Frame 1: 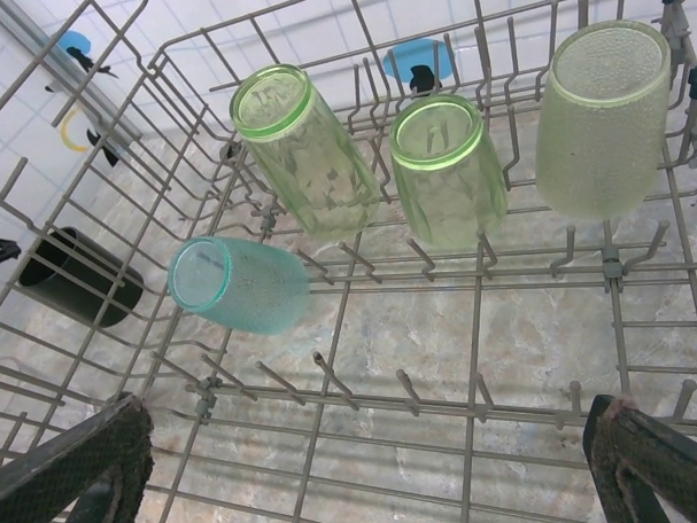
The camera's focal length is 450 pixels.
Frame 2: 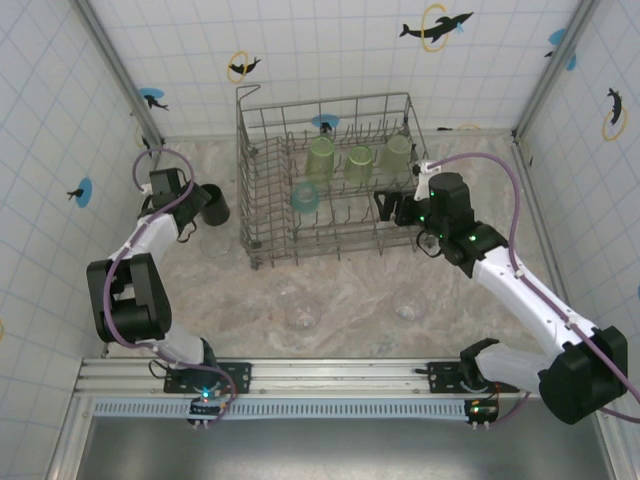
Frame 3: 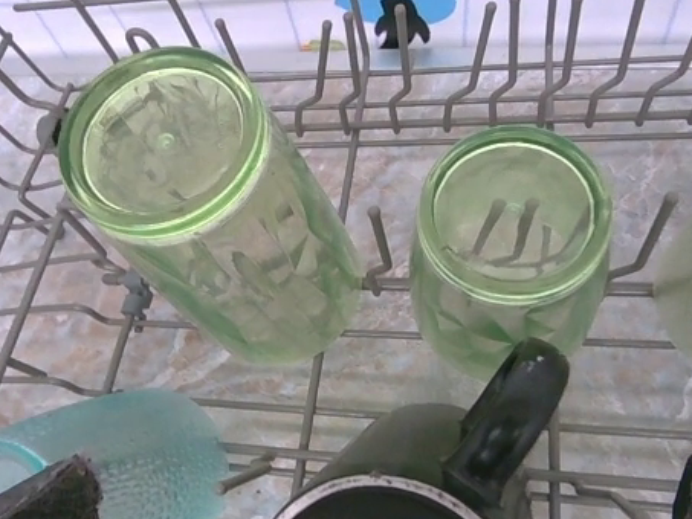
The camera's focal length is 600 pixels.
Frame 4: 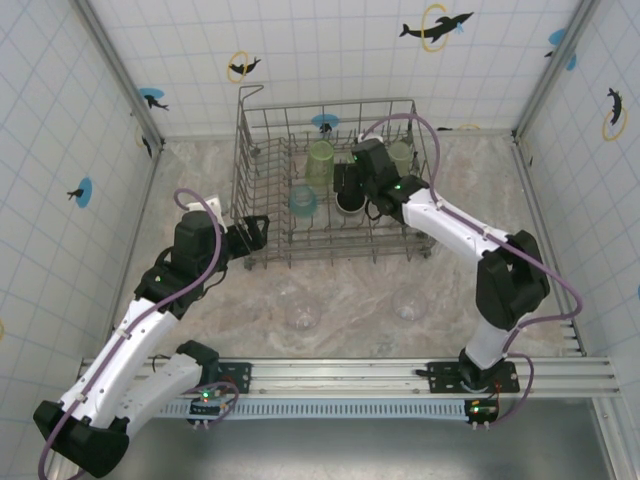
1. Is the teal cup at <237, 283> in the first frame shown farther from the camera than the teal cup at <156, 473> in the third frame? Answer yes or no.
Yes
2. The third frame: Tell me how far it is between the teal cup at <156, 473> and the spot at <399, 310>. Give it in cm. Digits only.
15.6
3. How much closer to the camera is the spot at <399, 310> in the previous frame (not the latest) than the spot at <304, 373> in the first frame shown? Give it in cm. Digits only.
6.1
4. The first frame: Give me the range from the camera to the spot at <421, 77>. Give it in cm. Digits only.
54.8
